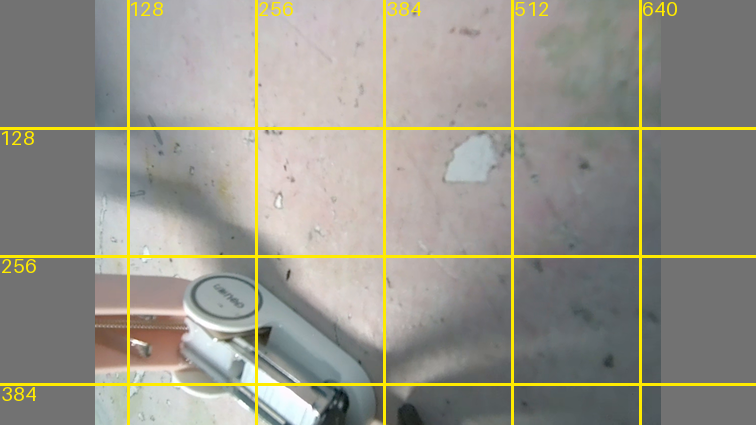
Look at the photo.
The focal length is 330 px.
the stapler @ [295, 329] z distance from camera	0.099 m.
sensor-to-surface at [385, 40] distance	0.084 m.
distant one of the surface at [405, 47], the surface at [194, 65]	The surface at [194, 65].
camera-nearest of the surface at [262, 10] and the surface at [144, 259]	The surface at [262, 10].
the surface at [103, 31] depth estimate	0.138 m.
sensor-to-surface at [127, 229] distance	0.151 m.
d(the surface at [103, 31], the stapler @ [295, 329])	0.141 m.
